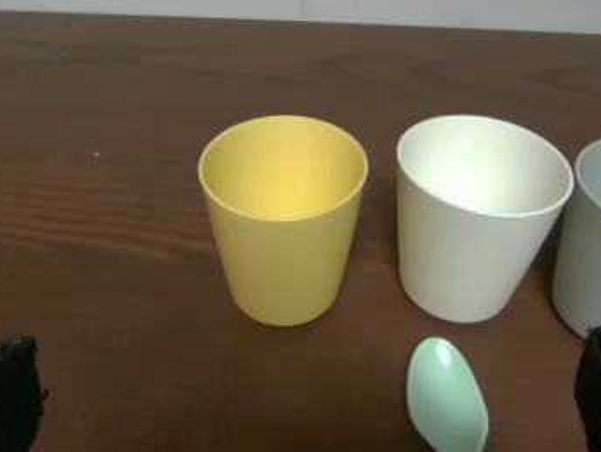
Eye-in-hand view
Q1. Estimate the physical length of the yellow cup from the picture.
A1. Around 100 mm, longest side.

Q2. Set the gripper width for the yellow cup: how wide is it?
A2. About 66 mm.

